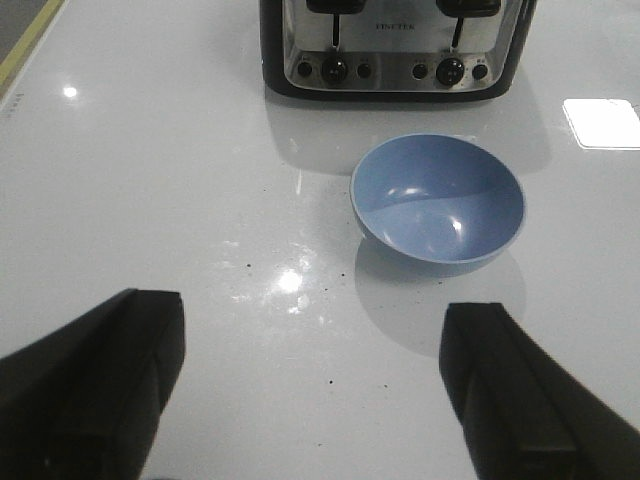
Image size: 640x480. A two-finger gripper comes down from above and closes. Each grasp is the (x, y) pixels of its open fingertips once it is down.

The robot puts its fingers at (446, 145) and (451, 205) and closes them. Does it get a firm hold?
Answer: Yes

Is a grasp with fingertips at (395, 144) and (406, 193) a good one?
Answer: Yes

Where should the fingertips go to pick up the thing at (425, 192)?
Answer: [[342, 254], [400, 240]]

